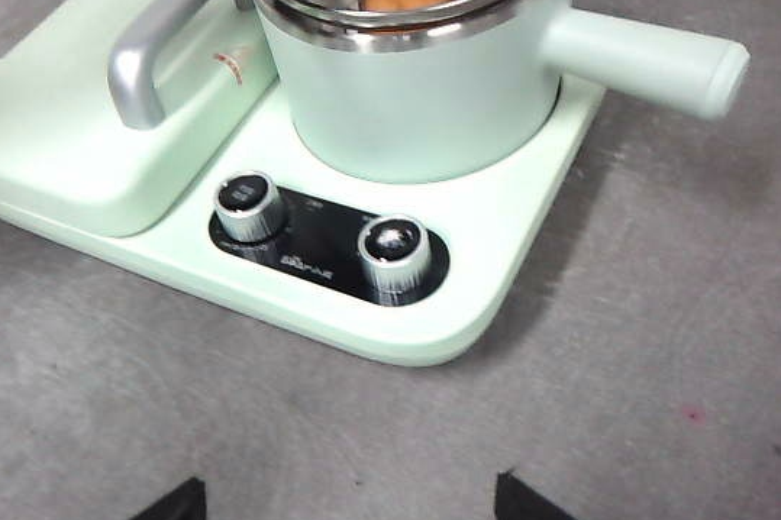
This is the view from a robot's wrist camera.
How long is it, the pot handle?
8.3 cm
